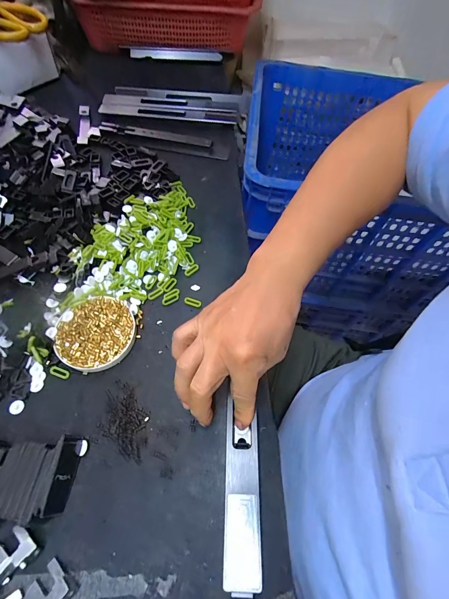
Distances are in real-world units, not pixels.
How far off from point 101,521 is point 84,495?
2.5 cm

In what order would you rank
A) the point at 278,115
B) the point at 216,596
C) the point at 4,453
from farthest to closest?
the point at 278,115, the point at 4,453, the point at 216,596

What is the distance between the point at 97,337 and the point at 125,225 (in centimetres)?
14.2

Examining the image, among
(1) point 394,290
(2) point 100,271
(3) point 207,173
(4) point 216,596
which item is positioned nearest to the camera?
(4) point 216,596

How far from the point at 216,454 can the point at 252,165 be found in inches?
13.59

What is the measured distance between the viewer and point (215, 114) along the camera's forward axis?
0.491 m

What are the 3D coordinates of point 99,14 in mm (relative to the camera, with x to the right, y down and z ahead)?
(-219, -502, 538)

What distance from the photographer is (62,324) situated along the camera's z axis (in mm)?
300

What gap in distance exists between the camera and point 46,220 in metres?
0.356

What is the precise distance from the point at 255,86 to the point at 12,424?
58.0cm

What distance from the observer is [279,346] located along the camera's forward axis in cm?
23.4

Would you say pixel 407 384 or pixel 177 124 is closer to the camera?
pixel 407 384

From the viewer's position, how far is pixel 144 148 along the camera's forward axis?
44.8 centimetres

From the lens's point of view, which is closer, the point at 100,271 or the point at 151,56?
the point at 100,271

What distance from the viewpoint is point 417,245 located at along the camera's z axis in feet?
1.541

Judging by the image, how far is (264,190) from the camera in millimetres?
402

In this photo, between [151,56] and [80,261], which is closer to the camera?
[80,261]

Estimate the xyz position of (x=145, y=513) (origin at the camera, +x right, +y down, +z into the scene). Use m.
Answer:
(-0.061, 0.165, 0.236)

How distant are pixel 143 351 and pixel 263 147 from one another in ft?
1.903

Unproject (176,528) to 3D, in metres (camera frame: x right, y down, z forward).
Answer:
(-0.036, 0.173, 0.231)

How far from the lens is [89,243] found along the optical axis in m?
0.346

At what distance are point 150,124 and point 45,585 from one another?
1.766 feet

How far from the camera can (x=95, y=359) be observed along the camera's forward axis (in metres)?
0.285
